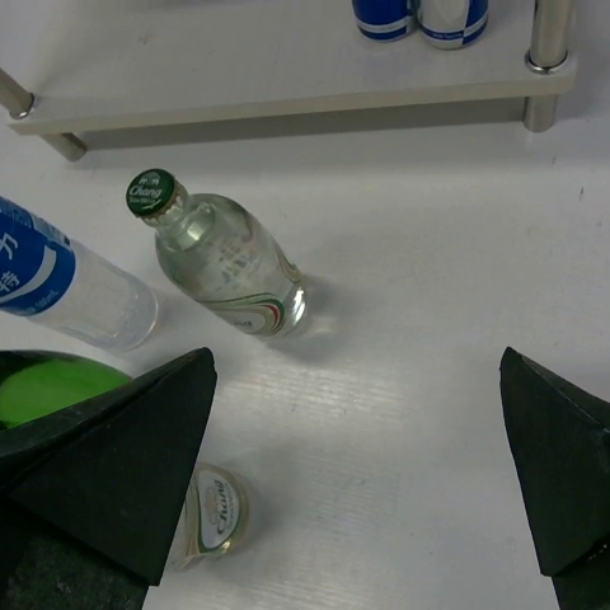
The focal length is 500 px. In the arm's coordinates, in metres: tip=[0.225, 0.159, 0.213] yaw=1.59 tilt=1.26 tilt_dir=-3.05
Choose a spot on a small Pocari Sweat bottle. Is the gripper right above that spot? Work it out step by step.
Small Pocari Sweat bottle: pixel (19, 266)
Going straight down, the gripper lands at: (440, 440)
Error right in the image ≈ -0.231 m
Error up in the image ≈ 0.091 m
Image right, in the arm's axes = (cos(yaw), sin(yaw)) = (cos(1.59), sin(1.59)) = (-0.019, 1.000)
Image up, in the arm's axes = (-sin(yaw), cos(yaw)) = (-1.000, -0.019)
Move = error right * image right + error up * image up = -0.231 * (-0.019, 1.000) + 0.091 * (-1.000, -0.019) = (-0.087, -0.233) m
Goal = tip + move = (0.225, 0.159) + (-0.087, -0.233) = (0.138, -0.074) m
Distance to move = sqrt((-0.087)^2 + (-0.233)^2) = 0.249 m
Lined up (within 0.02 m)? 0.249 >= 0.02, so no
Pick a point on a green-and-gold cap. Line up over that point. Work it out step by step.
Green-and-gold cap: pixel (151, 191)
Going straight down, the gripper lands at: (440, 440)
Error right in the image ≈ -0.117 m
Error up in the image ≈ 0.104 m
Image right, in the arm's axes = (cos(yaw), sin(yaw)) = (cos(1.59), sin(1.59)) = (-0.019, 1.000)
Image up, in the arm's axes = (-sin(yaw), cos(yaw)) = (-1.000, -0.019)
Move = error right * image right + error up * image up = -0.117 * (-0.019, 1.000) + 0.104 * (-1.000, -0.019) = (-0.102, -0.119) m
Goal = tip + move = (0.225, 0.159) + (-0.102, -0.119) = (0.123, 0.040) m
Distance to move = sqrt((-0.102)^2 + (-0.119)^2) = 0.157 m
Lined up already (within 0.02 m)? 0.157 >= 0.02, so no
